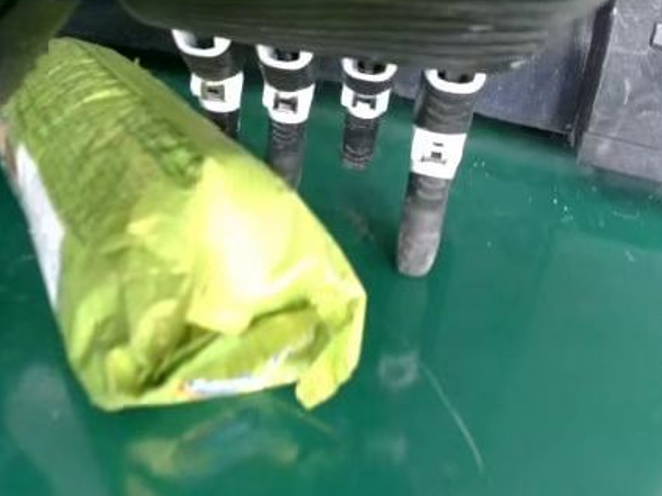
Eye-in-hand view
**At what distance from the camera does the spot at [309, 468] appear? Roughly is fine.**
105 millimetres

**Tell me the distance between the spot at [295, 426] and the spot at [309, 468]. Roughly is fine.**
10 millimetres

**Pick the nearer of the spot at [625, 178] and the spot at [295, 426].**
the spot at [295, 426]

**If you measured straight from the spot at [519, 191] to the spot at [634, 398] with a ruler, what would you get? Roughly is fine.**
96 millimetres

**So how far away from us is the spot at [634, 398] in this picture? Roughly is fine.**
122 millimetres

